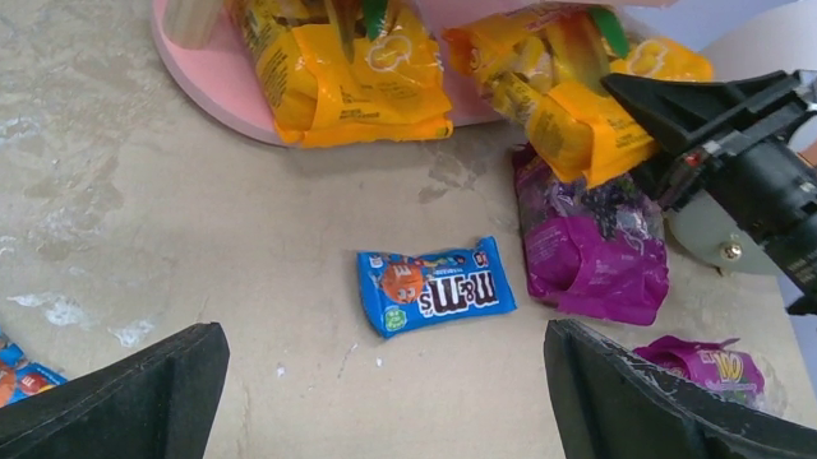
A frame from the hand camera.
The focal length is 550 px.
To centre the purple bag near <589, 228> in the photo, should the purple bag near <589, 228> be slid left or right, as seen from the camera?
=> left
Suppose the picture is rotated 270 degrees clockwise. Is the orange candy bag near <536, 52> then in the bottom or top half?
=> top
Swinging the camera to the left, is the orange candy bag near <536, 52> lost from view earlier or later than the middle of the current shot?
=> earlier
